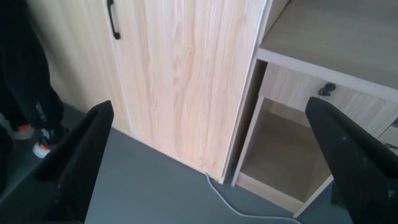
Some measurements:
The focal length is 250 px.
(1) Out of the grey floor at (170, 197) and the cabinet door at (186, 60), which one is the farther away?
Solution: grey floor
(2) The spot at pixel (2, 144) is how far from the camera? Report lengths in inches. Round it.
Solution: 39
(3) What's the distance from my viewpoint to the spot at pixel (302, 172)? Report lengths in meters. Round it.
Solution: 1.02
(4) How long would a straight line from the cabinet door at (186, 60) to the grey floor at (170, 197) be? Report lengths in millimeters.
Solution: 618
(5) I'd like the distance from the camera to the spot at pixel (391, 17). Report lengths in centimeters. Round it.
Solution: 71
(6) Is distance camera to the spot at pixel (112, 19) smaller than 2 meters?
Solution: Yes.
